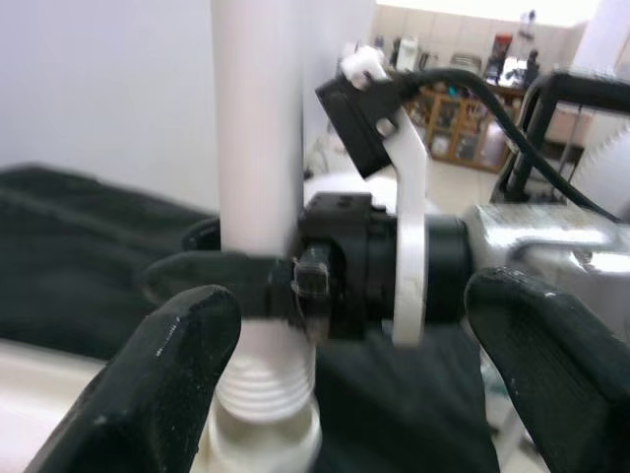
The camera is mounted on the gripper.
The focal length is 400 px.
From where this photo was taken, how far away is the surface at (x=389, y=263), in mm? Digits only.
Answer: 156
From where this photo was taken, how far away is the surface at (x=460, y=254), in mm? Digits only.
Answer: 159
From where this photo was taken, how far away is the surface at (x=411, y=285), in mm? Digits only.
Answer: 152
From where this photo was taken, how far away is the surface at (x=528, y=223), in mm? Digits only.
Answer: 159
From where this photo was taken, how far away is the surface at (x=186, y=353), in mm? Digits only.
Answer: 69
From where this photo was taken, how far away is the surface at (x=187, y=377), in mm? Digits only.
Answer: 69
